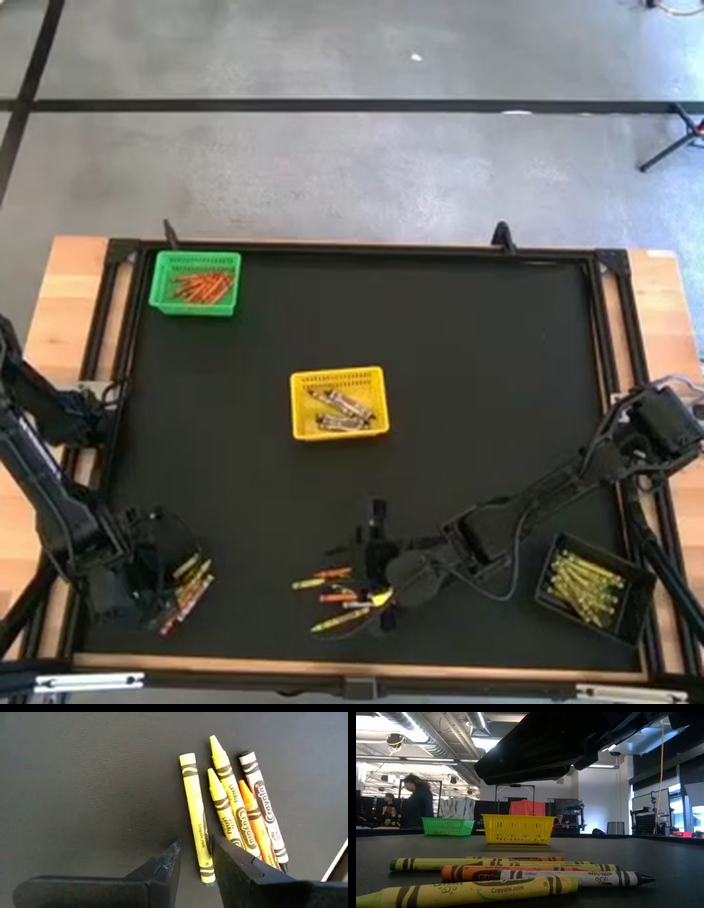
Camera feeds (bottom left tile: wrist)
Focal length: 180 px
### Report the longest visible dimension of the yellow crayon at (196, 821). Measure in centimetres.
8.0 centimetres

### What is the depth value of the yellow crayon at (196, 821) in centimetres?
10.1 centimetres

